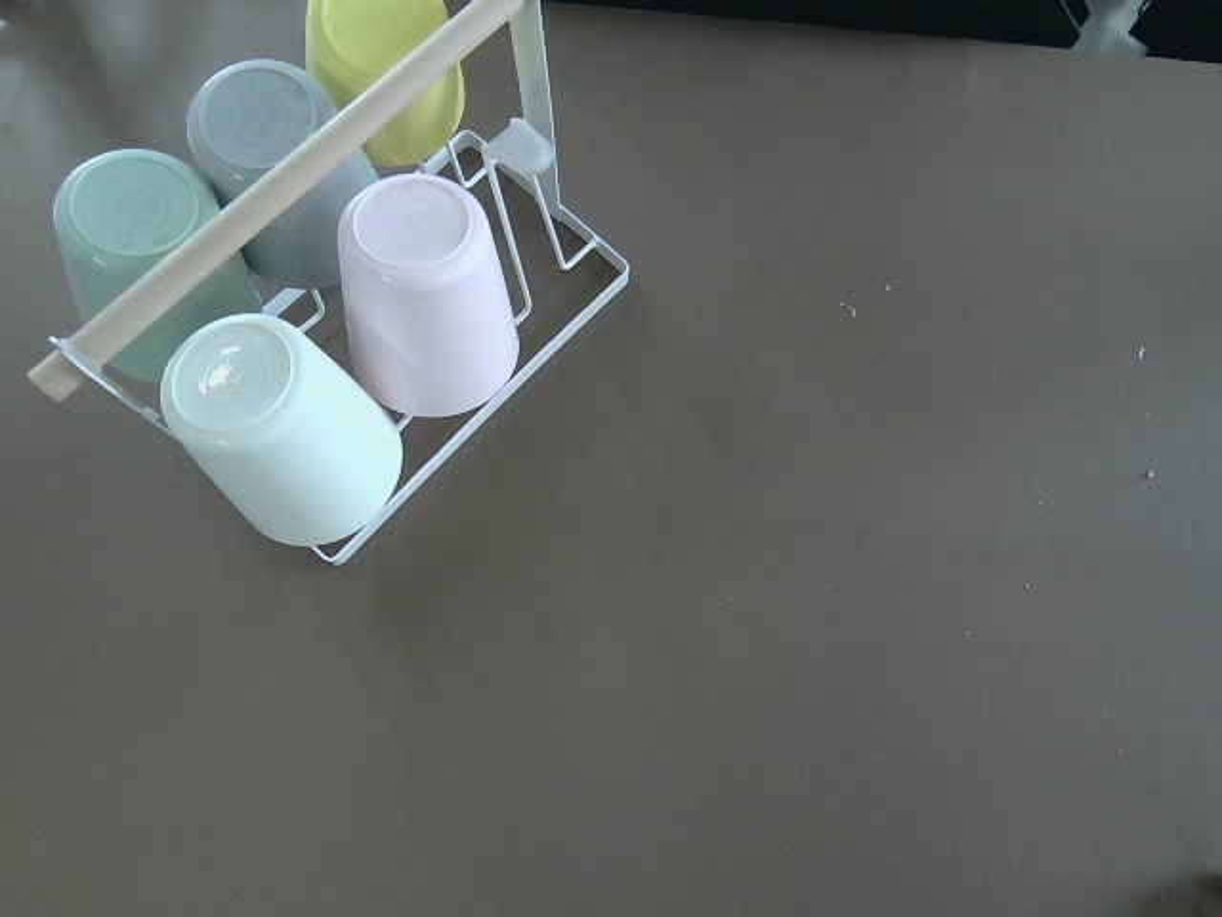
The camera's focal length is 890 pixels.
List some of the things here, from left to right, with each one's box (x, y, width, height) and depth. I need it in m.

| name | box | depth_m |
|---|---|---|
| white wire cup rack | [31, 0, 599, 565] | 0.344 |
| light green cup | [53, 149, 209, 233] | 0.329 |
| white cup | [160, 315, 243, 231] | 0.316 |
| light gray cup | [187, 59, 189, 229] | 0.343 |
| yellow cup | [306, 0, 160, 166] | 0.356 |
| white cup | [338, 174, 181, 242] | 0.335 |

